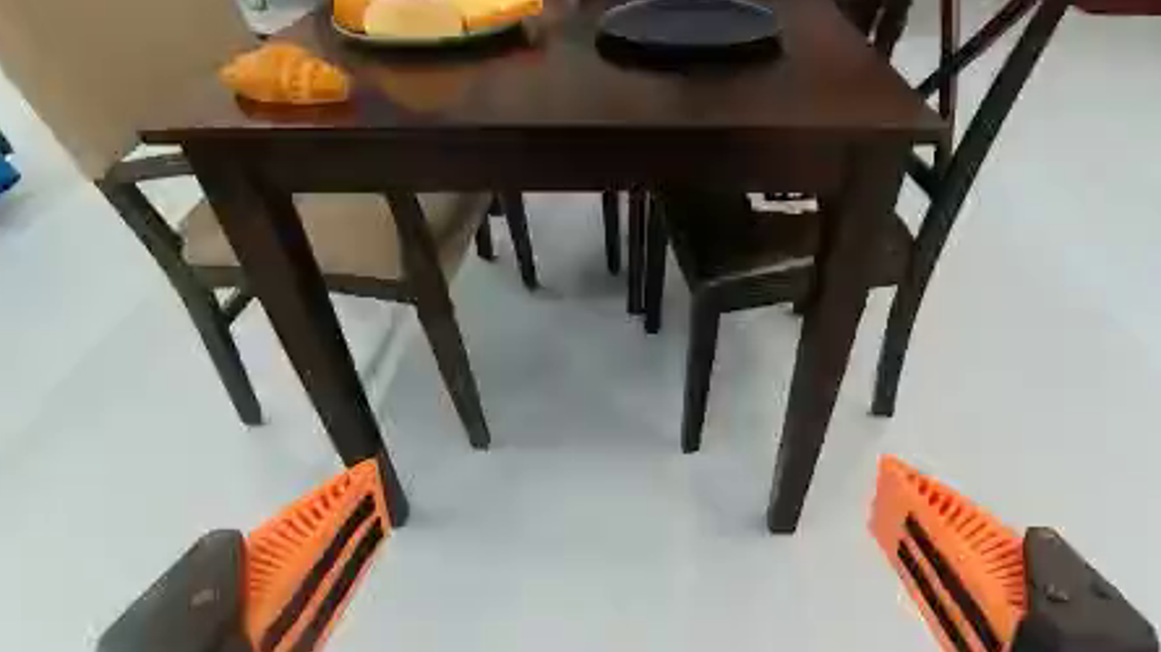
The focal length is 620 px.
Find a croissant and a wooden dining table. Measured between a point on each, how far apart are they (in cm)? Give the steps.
Croissant: pixel (290, 79), depth ≈ 62.3 cm
Wooden dining table: pixel (551, 163), depth ≈ 62.5 cm
Gap across the image ≈ 27.7 cm
Depth gap = 62.5 - 62.3 = 0.2 cm
Distance = sqrt(gap across the image^2 + depth gap^2) = sqrt(27.7^2 + 0.2^2) = 27.7 cm
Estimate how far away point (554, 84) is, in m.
0.69
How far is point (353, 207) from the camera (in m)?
1.05
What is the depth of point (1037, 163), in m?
2.16
